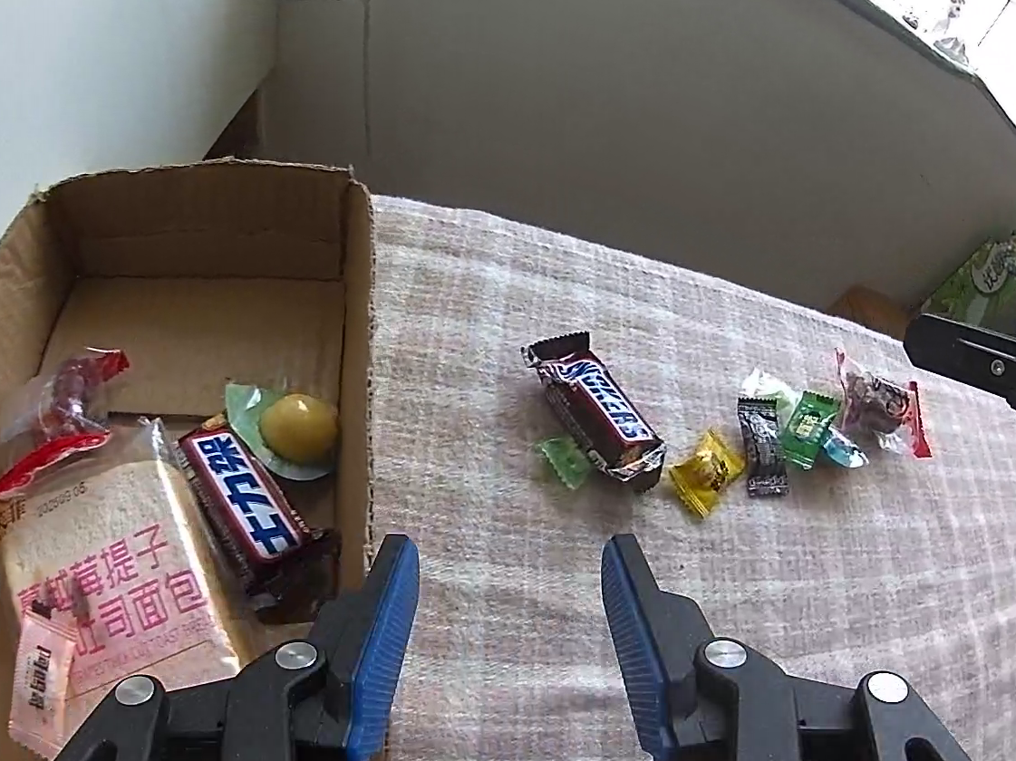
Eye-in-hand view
(1) Right or left: which direction should I push the cardboard box at column 221, row 272 to close its gap with the photo's centre line?
Solution: right
(2) To stop the yellow ball sweet at column 296, row 428 from being pushed sideways into the chocolate bar at column 599, row 415, which side of the yellow ball sweet at column 296, row 428 should a stopper go on, left or right, as the camera sees it?
Solution: right
(3) Which of the chocolate bar at column 599, row 415 or the yellow ball sweet at column 296, row 428 would a right-to-left scan of the image pass over first?
Solution: the chocolate bar
(4) Hooking the cardboard box at column 221, row 272 and towing it leftward across the picture would take it which way, toward the centre or away from the centre?
Solution: away from the centre
